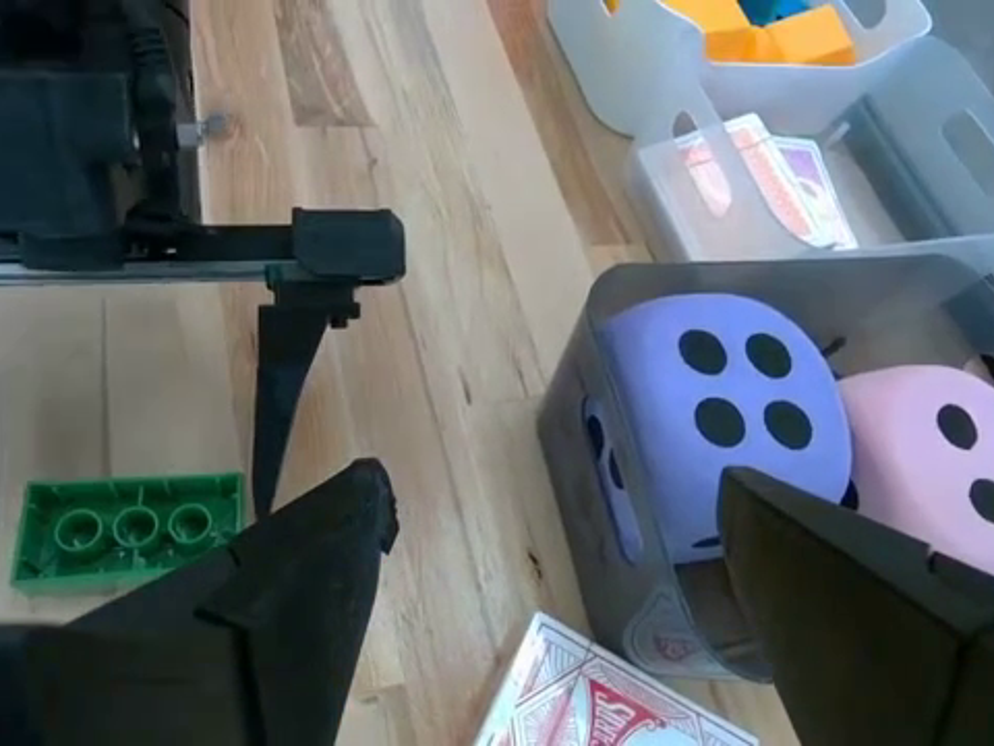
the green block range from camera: 21.2 centimetres
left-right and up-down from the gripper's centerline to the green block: left 13.1 centimetres / down 6.4 centimetres
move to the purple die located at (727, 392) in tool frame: right 6.6 centimetres / down 2.6 centimetres / forward 10.7 centimetres
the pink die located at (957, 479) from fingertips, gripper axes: right 14.7 centimetres / down 5.6 centimetres / forward 10.5 centimetres
